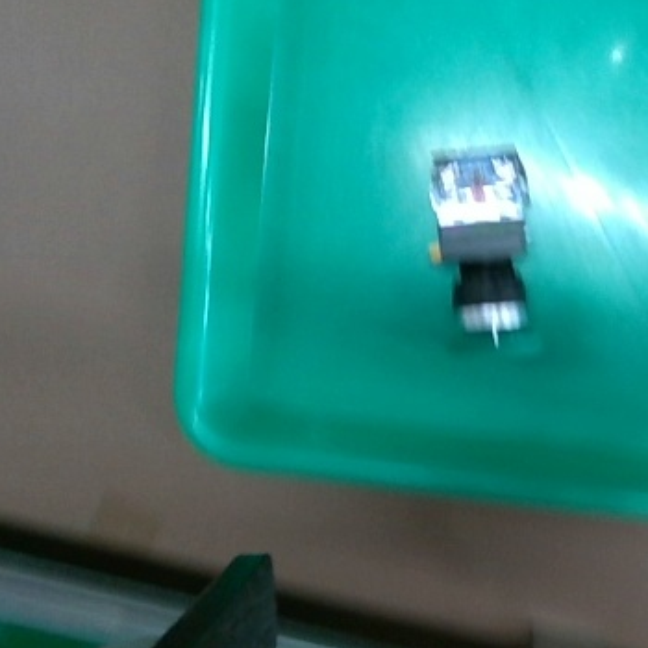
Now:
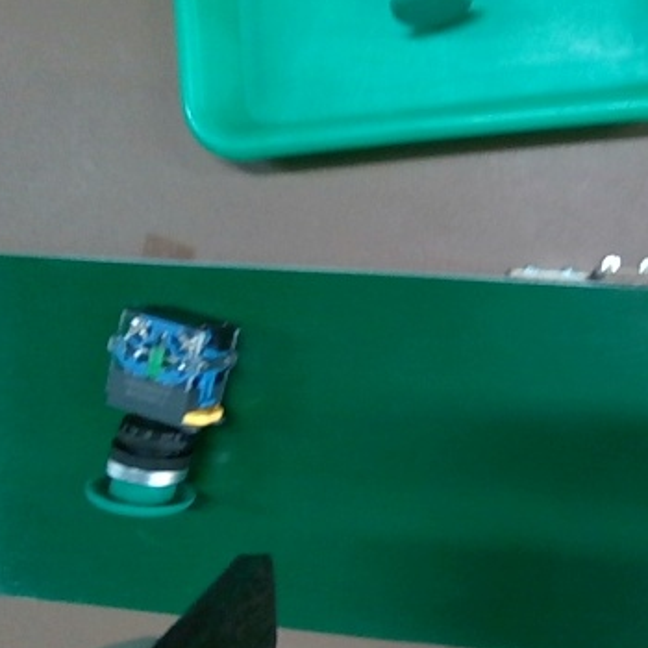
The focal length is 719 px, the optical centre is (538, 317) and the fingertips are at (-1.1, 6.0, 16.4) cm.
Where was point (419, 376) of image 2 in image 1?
out of view
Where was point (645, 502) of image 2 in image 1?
out of view
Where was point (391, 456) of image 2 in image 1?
out of view
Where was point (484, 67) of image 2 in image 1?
[533, 423]
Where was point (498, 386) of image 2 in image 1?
out of view
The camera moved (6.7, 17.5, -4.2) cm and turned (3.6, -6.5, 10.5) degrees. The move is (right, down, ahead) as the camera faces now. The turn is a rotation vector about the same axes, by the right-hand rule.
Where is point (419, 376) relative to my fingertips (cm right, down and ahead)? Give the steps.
Same point in image 1: out of view, so can't triangulate
Estimated depth ≈ 28.4 cm
Right of the camera = (x - centre x) * depth / focal length = (419 - 538) * 28.4 / 719 = -4.7 cm
Down from the camera = (y - centre y) * depth / focal length = (376 - 317) * 28.4 / 719 = 2.3 cm
Offset = (right, down, depth) - fingertips = (-4.7, 2.3, 28.4) - (-1.1, 6.0, 16.4) = (-3.6, -3.7, 12.0) cm
Between the fingers? no
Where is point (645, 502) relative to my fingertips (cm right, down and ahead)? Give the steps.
Same point in image 1: out of view, so can't triangulate
Estimated depth ≈ 27.8 cm
Right of the camera = (x - centre x) * depth / focal length = (645 - 538) * 27.8 / 719 = 4.1 cm
Down from the camera = (y - centre y) * depth / focal length = (502 - 317) * 27.8 / 719 = 7.2 cm
Offset = (right, down, depth) - fingertips = (4.1, 7.2, 27.8) - (-1.1, 6.0, 16.4) = (5.2, 1.2, 11.4) cm
Between the fingers? no
